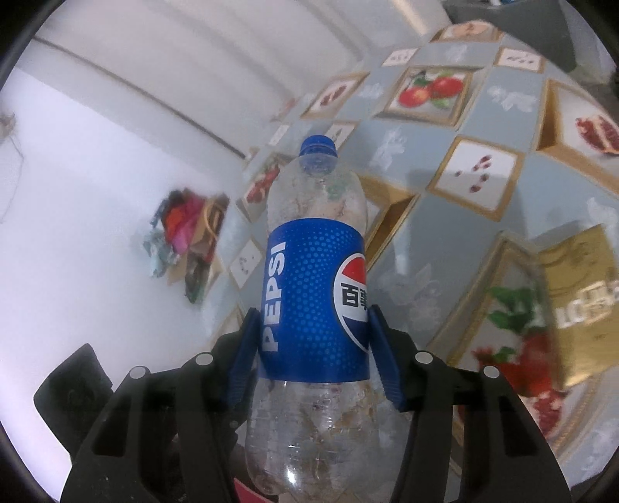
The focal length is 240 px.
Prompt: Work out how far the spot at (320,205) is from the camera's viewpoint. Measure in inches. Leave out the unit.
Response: 4.4

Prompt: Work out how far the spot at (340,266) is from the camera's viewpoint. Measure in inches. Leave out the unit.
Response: 3.9

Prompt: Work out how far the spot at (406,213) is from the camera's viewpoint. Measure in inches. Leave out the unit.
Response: 6.6

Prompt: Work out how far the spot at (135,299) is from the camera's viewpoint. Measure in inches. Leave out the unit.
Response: 41.6

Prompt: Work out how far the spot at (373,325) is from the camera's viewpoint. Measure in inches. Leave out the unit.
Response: 3.8

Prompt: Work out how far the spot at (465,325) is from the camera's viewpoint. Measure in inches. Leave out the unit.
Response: 4.5

